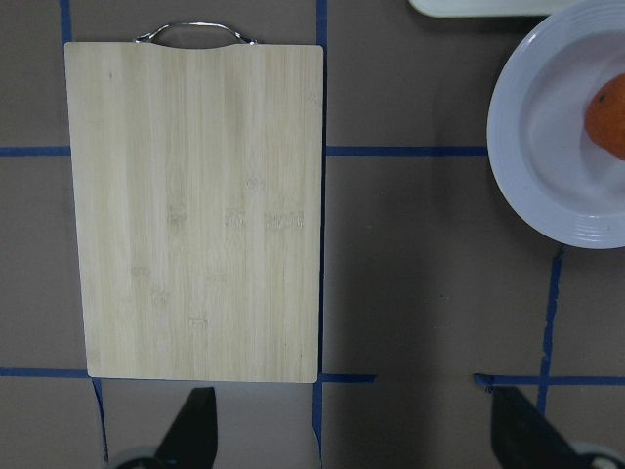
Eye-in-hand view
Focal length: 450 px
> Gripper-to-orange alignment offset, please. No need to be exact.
Right by 0.24 metres, then up by 0.13 metres.
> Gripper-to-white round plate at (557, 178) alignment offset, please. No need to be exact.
Right by 0.22 metres, then up by 0.08 metres.
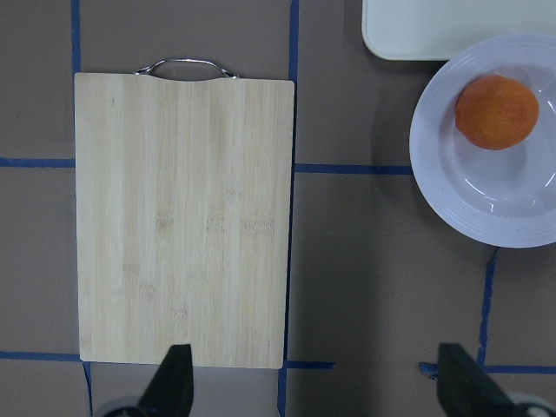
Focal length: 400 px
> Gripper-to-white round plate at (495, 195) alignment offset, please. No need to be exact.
Right by 0.23 metres, then up by 0.04 metres.
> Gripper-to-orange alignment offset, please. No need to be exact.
Right by 0.21 metres, then up by 0.13 metres.
